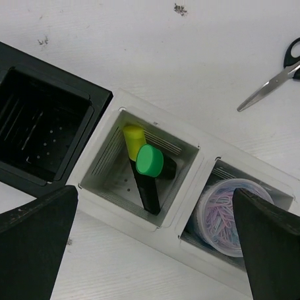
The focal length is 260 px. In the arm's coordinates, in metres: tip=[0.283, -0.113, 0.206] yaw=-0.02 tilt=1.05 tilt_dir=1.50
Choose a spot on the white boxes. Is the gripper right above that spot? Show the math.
White boxes: at (200, 149)
Where the gripper would land: (146, 197)
Error right in the image ≈ 0.041 m
Error up in the image ≈ 0.038 m
Image right, in the arm's axes = (cos(yaw), sin(yaw)) = (cos(-0.02), sin(-0.02)) = (1.000, -0.020)
Image up, in the arm's axes = (-sin(yaw), cos(yaw)) = (0.020, 1.000)
Move = error right × image right + error up × image up = 0.041 × (1.000, -0.020) + 0.038 × (0.020, 1.000) = (0.042, 0.037) m
Goal = tip + move = (0.283, -0.113) + (0.042, 0.037) = (0.325, -0.076) m
Length of the move = √(0.042² + 0.037²) = 0.056 m
Lined up (within 0.02 m)? 0.056 ≥ 0.02, so no
